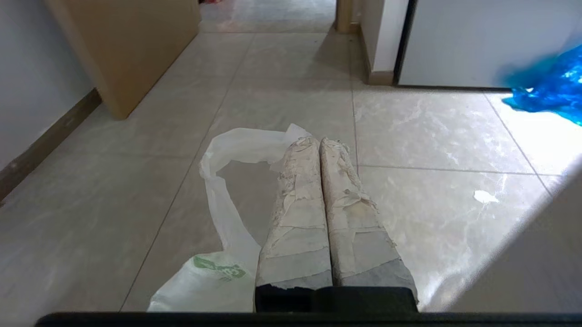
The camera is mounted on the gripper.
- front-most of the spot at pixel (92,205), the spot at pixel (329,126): The spot at pixel (92,205)
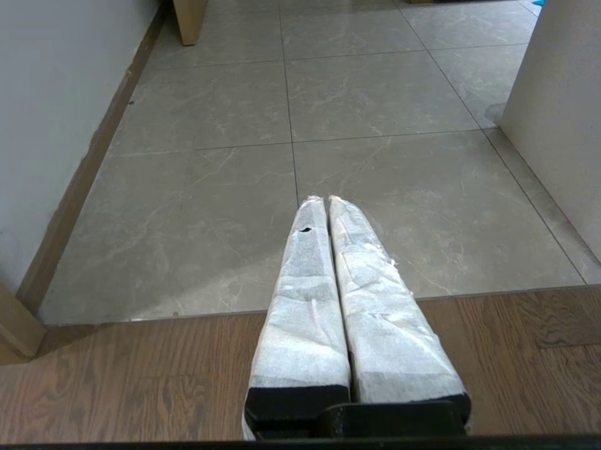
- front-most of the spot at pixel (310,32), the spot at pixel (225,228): The spot at pixel (225,228)
